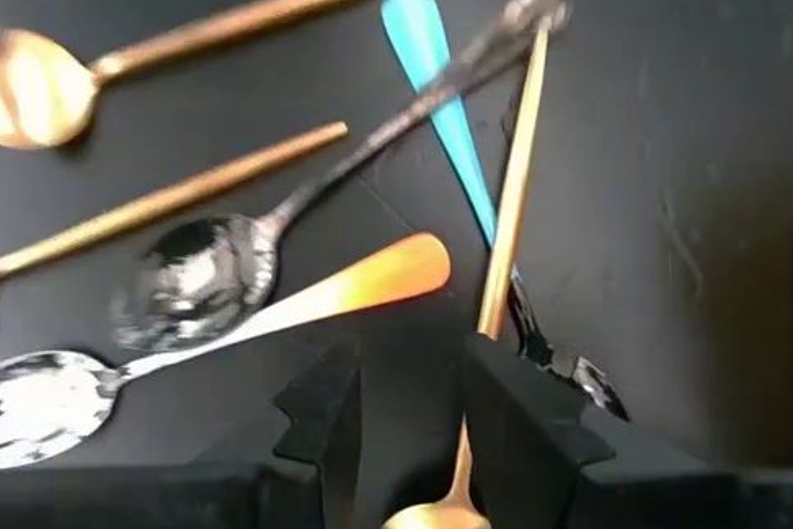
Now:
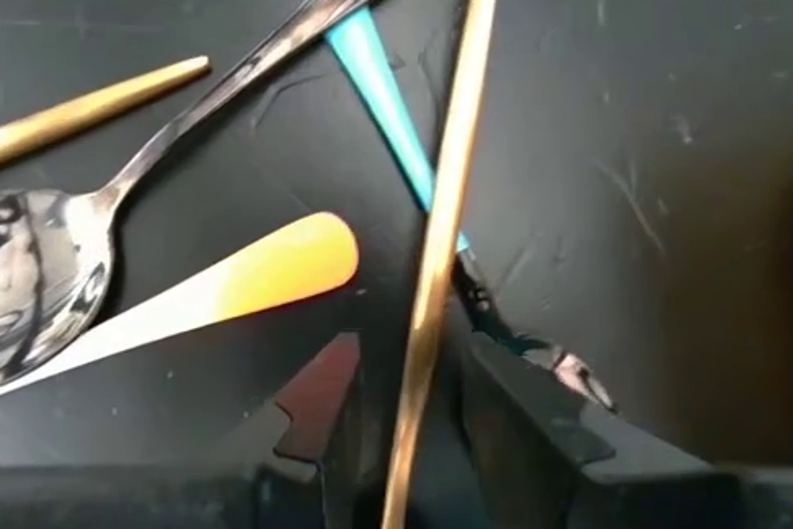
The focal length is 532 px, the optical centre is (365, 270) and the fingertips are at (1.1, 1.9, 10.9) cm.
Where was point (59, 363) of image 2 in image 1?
[237, 334]
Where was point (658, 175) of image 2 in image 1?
[691, 209]
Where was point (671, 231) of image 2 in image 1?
[703, 254]
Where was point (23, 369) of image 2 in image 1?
[217, 336]
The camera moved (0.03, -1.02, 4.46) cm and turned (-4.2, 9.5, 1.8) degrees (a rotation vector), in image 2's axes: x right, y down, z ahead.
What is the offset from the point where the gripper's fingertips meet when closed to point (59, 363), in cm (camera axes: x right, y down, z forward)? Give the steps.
In image 1: (237, 334)
Lens distortion: small
With the camera's turn undone = (237, 334) rotated by (4.2, -9.5, -1.8) degrees = (142, 303)
Parallax in x = 142 − 59 = 83 px
Pixels from centre = 142 − 365 = -223 px
Depth = (focal length × move right − pixels from centre × move ahead) ÷ parallax = (532 × 0.03 − (-223) × 4.46) ÷ 83 = (15.96 − (-994.58)) ÷ 83 = 1010.54 ÷ 83 = 12.2 cm
Right of the camera = (x − centre x) × depth ÷ focal length = (59 − 365) × 12.2 ÷ 532 = -7.0 cm
Down from the camera = (y − centre y) × depth ÷ focal length = (363 − 270) × 12.2 ÷ 532 = 2.1 cm
Offset = (right, down, depth) − fingertips = (-7.0, 2.1, 12.2) − (1.1, 1.9, 10.9) = (-8.1, 0.2, 1.3) cm
Between the fingers? no
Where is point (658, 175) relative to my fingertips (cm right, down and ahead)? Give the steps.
In image 1: (691, 209)
Lens distortion: small
With the camera's turn undone = (691, 209) rotated by (4.2, -9.5, -1.8) degrees = (580, 167)
Parallax in x = 580 − 658 = -78 px
Pixels from centre = 580 − 365 = 215 px
Depth = (focal length × move right − pixels from centre × move ahead) ÷ parallax = (532 × 0.03 − 215 × 4.46) ÷ (-78) = (15.96 − 958.9) ÷ (-78) = -942.94 ÷ (-78) = 12.1 cm
Right of the camera = (x − centre x) × depth ÷ focal length = (658 − 365) × 12.1 ÷ 532 = 6.7 cm
Down from the camera = (y − centre y) × depth ÷ focal length = (175 − 270) × 12.1 ÷ 532 = -2.2 cm
Offset = (right, down, depth) − fingertips = (6.7, -2.2, 12.1) − (1.1, 1.9, 10.9) = (5.6, -4.1, 1.2) cm
Between the fingers? no
